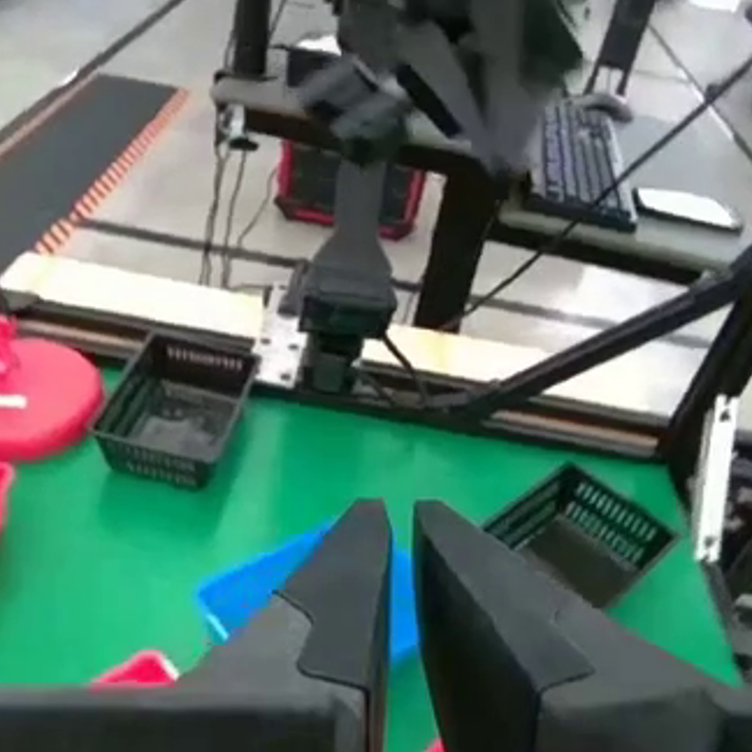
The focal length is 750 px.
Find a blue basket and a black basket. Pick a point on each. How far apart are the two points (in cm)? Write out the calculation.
Blue basket: at (237, 590), depth ≈ 53.2 cm
Black basket: at (165, 425), depth ≈ 69.6 cm
Offset in the image plane ≈ 14.1 cm
Depth offset = 69.6 − 53.2 = 16.4 cm
Distance = √(offset in the image plane² + depth offset²) = √(14.1² + 16.4²) = 21.6 cm
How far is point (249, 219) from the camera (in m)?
2.759
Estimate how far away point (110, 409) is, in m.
0.641
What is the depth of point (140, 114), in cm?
331.7
